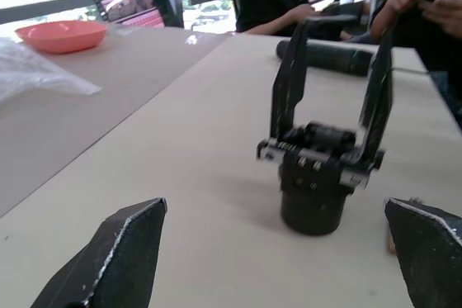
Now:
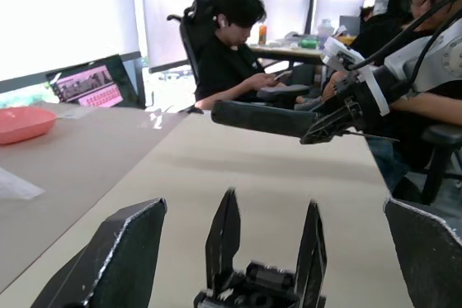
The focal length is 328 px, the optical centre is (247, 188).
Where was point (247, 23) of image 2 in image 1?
out of view
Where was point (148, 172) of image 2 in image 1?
[198, 78]
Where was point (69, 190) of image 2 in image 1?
[125, 88]
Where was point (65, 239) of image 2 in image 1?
[126, 123]
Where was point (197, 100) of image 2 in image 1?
[238, 33]
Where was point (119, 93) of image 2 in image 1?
[161, 20]
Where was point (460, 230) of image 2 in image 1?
on the gripper
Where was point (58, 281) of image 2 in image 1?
on the gripper
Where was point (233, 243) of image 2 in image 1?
[298, 89]
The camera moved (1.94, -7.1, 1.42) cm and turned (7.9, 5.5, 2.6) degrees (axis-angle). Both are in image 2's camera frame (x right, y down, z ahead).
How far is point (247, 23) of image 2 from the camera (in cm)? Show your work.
Match in image 1: out of view, so can't triangulate
Depth by eye ≈ 138.8 cm
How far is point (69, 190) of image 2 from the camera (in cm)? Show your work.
Match in image 1: (125, 88)
Lens distortion: small
Without the rotation = (125, 88) rotated by (-7.9, -5.5, -2.6) degrees = (89, 139)
Disparity in y = 139 - 190 = -51 px
Pixels from centre = 139 - 188 = -49 px
Depth = (focal length * move down - pixels from centre * move ahead) / disparity = (328 * (-7.1) - (-49) * 1.42) / (-51) = (-2328.8 - (-69.58)) / (-51) = -2259.22 / (-51) = 44.3 cm
